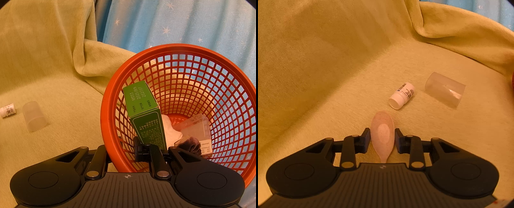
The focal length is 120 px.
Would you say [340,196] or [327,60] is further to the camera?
[327,60]

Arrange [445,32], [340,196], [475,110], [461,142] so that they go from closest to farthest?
[340,196], [461,142], [475,110], [445,32]

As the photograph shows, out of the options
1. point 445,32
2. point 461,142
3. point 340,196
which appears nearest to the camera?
point 340,196

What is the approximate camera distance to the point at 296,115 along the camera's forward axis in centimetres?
19.2

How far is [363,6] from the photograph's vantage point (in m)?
0.204

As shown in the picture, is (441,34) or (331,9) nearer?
(331,9)

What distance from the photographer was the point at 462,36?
294 mm

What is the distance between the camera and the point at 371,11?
0.231 m

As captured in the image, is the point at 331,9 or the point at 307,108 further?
the point at 307,108

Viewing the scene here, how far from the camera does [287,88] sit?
153 mm

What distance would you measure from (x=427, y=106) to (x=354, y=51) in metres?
0.194

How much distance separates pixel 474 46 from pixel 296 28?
484 mm

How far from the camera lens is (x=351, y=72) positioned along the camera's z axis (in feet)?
0.885

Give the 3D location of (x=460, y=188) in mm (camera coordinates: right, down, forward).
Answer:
(37, 41, 36)

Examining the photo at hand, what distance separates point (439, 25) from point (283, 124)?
530mm

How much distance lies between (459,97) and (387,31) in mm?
268

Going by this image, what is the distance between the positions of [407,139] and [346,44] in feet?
0.718

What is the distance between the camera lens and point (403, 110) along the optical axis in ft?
0.654

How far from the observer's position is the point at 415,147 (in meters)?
0.081

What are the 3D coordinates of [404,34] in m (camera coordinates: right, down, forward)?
(0.081, -0.243, 0.377)

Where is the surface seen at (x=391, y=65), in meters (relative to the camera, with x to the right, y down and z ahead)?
(0.023, -0.089, 0.291)

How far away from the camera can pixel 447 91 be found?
0.636ft

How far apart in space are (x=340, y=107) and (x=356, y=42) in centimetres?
14.6
